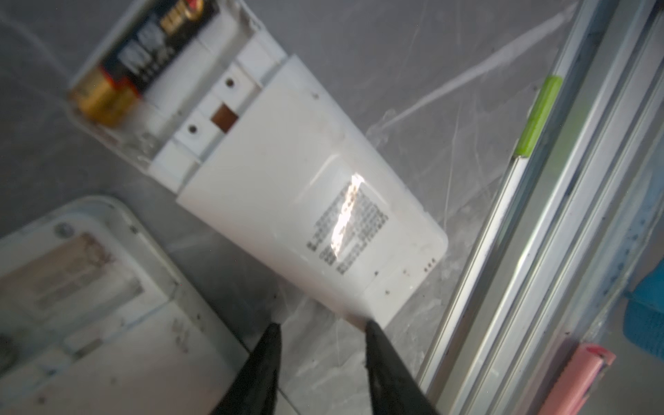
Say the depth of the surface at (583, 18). Depth: 12.9 centimeters.
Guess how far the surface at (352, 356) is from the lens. It's 11.9 centimeters away.
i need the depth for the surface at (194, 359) The camera is 7.7 centimeters from the surface at (194, 359).
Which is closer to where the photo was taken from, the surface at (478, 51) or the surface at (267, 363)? The surface at (267, 363) is closer to the camera.
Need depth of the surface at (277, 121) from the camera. Approximately 6.8 centimeters.
